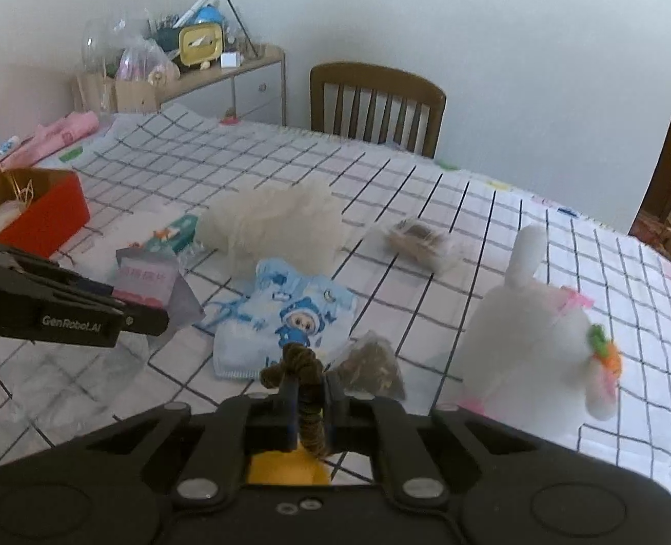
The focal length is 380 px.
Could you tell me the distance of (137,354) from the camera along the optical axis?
0.250 meters

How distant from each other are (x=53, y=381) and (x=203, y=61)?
1.065 m

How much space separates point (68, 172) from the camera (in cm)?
35.6

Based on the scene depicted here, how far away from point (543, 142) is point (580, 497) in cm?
122.2

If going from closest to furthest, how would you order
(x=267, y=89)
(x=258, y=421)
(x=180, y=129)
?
1. (x=258, y=421)
2. (x=180, y=129)
3. (x=267, y=89)

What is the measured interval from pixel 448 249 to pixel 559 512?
0.298m

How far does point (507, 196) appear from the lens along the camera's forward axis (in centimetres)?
47.2

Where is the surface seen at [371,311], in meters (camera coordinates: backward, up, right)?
(-0.302, -0.031, 0.029)

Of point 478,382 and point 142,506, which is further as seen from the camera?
point 478,382

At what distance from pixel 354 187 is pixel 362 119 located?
80.6cm

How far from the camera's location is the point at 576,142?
961 mm

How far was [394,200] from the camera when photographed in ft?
1.436

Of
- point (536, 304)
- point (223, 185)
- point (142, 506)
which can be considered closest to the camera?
point (142, 506)

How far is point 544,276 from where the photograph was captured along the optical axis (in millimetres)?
350

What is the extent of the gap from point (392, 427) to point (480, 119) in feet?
3.893

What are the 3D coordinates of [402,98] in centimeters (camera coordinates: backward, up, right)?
(-102.9, 51.0, 20.0)

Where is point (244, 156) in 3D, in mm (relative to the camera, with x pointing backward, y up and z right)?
(-517, 167, -127)

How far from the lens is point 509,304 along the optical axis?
209mm

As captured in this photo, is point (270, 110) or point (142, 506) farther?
point (270, 110)

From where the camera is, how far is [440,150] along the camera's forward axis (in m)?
1.171

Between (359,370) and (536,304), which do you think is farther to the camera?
(359,370)

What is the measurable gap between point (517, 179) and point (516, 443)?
1.234 metres

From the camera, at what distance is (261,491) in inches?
2.18
